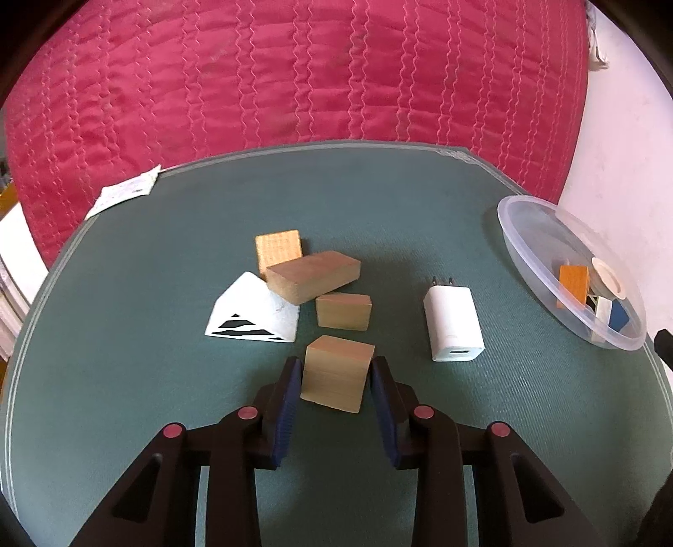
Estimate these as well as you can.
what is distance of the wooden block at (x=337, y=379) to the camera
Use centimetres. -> 11.5 centimetres
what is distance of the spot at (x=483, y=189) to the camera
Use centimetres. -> 32.3 centimetres
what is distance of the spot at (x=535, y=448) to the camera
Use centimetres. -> 10.0 centimetres
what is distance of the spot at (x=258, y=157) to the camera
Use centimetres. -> 36.7 centimetres
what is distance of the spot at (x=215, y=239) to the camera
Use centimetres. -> 21.9 centimetres
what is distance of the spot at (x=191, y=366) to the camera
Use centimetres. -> 13.5 centimetres
